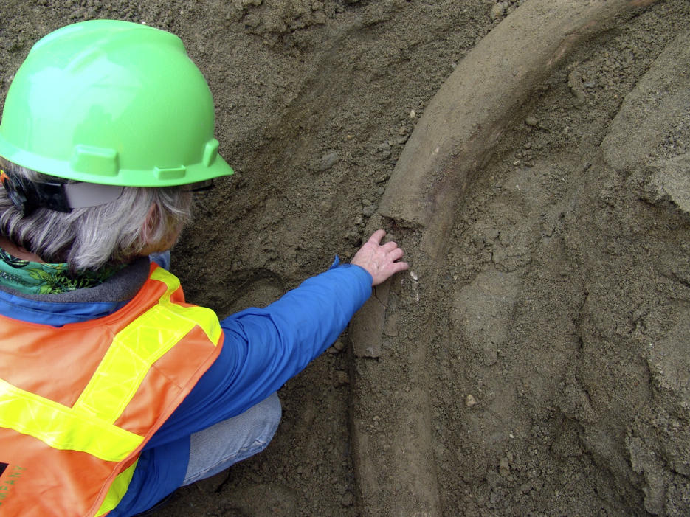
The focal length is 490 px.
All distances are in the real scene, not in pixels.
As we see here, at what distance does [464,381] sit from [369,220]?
761 millimetres

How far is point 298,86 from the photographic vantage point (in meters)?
2.11

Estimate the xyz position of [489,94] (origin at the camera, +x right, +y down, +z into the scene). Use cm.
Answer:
(56, -63, 189)

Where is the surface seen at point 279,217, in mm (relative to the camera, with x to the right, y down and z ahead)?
(-296, -187, 2205)

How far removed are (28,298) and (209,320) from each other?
1.37 ft

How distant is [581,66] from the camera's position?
1.87 metres

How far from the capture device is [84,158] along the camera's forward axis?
1149 mm

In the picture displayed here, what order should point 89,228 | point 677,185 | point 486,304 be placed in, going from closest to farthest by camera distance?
point 89,228, point 677,185, point 486,304

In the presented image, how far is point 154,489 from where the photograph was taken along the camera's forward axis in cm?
167

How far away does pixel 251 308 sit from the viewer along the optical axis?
5.33ft

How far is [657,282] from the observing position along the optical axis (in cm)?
157

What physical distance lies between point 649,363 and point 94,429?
161 centimetres

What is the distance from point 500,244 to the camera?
6.41 ft

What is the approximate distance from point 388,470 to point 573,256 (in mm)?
1087

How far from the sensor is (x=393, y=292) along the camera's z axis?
194 cm

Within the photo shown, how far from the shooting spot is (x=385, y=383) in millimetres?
1950

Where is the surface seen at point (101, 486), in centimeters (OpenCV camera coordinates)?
(-62, 58, 125)

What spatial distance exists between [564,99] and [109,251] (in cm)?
172

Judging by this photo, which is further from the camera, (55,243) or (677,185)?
(677,185)

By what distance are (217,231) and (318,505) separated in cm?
128

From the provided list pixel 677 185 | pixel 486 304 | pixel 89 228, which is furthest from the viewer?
pixel 486 304

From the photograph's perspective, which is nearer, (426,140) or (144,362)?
(144,362)

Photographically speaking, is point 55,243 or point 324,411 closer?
point 55,243
